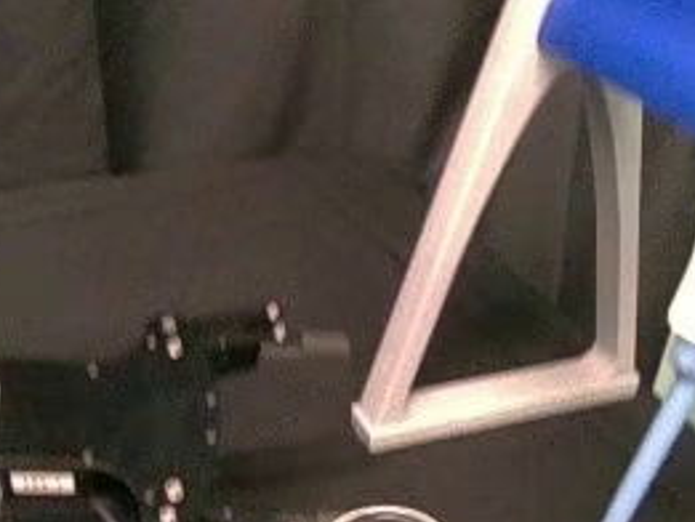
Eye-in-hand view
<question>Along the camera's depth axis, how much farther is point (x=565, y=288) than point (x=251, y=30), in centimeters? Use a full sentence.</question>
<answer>Seen from the camera, point (x=565, y=288) lies further off than point (x=251, y=30) by about 15.5 cm.</answer>
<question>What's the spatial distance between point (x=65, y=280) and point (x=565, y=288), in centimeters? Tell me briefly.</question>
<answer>The Euclidean distance from point (x=65, y=280) to point (x=565, y=288) measures 46.1 cm.</answer>
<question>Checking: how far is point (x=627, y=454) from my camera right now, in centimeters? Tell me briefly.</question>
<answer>The distance between the lens and point (x=627, y=454) is 54.7 cm.</answer>
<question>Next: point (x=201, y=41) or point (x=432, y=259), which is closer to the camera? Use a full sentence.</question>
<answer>Comparing point (x=201, y=41) with point (x=432, y=259), the nearer to the camera is point (x=432, y=259).</answer>
